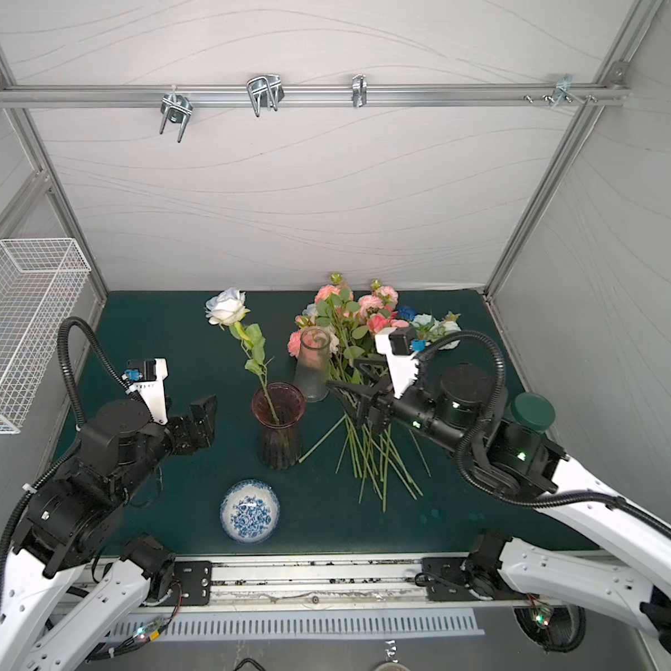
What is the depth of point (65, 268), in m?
0.743
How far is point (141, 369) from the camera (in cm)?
54.6
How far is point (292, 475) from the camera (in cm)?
89.0
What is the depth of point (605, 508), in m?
0.443
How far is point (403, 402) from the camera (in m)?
0.558
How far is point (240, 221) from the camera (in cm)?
108.9
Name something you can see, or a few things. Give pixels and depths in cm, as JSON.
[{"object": "peach pink peony spray", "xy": [300, 321], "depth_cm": 107.5}, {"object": "small pink rose spray", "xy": [334, 301], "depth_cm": 110.8}, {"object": "dark red glass vase", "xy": [278, 406], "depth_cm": 80.9}, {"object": "clear ribbed glass vase", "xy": [312, 373], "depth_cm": 97.1}, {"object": "aluminium base rail", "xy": [223, 582], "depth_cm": 76.4}, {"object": "blue white porcelain bowl", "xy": [250, 509], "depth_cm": 83.3}]
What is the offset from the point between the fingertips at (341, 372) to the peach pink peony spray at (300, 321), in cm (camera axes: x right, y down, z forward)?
-4.6, -8.8, 43.4
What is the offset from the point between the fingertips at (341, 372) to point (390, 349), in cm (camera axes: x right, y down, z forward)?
5.1, -4.1, -9.5
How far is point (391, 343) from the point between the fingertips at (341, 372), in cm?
12.1
